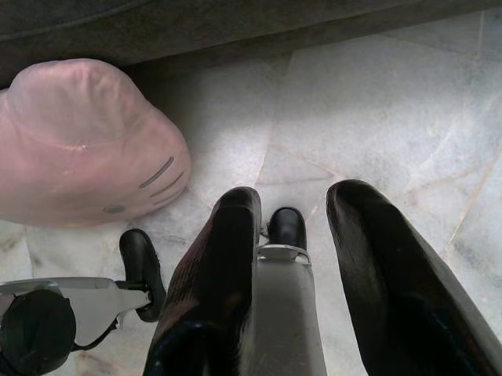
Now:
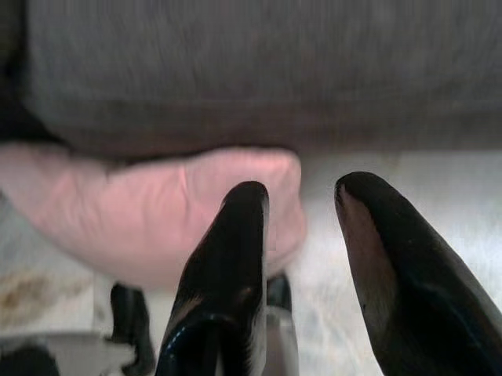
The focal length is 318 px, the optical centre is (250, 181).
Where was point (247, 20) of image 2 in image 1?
out of view
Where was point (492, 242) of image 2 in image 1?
[386, 132]
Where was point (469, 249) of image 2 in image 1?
[364, 143]
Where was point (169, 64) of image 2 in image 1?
out of view
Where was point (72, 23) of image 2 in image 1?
out of view
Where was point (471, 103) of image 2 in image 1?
out of view
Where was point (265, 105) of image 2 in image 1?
out of view
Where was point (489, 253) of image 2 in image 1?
[383, 143]
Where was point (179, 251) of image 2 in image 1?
[33, 179]
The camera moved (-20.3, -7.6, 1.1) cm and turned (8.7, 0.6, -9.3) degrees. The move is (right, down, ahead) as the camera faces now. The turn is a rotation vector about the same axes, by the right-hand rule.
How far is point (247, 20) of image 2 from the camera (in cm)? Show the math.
Match in image 1: out of view, so can't triangulate
Estimated depth ≈ 23.5 cm
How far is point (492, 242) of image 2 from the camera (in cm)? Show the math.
Match in image 1: (386, 132)
Lens distortion: small
With the camera's turn undone = (386, 132) rotated by (-8.7, -0.6, 9.3) degrees = (383, 203)
Shift in x = 383 − 492 = -109 px
Pixels from centre = 383 − 250 = 133 px
Depth = (focal length × move right − pixels from centre × move ahead) ÷ shift = (318 × (-20.3) − 133 × 1.1) ÷ (-109) = (-6455.4 − 146.3) ÷ (-109) = -6601.7 ÷ (-109) = 60.6 cm
